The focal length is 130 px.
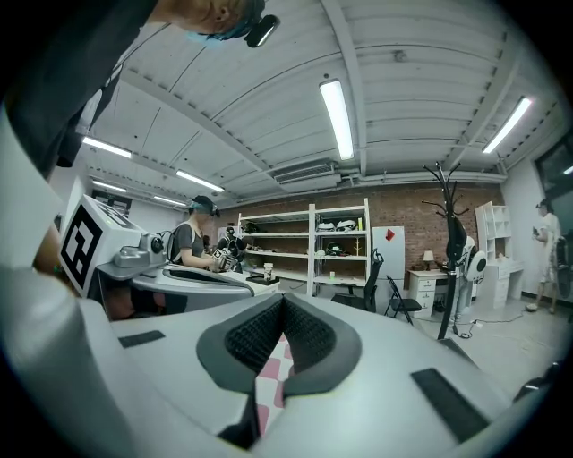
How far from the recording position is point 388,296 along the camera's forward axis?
1.722 meters

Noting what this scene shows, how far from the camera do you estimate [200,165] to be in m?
2.663

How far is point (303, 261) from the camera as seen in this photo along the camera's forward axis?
3.078m

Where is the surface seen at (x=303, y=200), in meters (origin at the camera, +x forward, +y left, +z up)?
(3.378, -0.453, 0.673)

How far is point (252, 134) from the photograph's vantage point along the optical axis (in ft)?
6.315

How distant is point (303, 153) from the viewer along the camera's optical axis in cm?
235.6

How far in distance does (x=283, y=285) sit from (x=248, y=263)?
41.44 inches

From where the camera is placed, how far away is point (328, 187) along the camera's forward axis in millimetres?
2976

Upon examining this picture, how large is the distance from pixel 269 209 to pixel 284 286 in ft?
7.057

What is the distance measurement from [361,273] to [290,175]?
2.491 metres

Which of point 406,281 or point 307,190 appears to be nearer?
point 406,281

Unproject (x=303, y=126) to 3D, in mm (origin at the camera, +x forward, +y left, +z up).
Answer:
(1735, -266, 1503)

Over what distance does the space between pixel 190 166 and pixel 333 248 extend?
3.638 metres

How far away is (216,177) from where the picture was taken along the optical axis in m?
3.257

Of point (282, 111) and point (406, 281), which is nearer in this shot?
point (282, 111)

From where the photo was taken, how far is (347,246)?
267.8 cm

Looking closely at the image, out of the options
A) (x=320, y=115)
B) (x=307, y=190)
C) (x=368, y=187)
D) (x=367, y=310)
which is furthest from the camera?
(x=307, y=190)
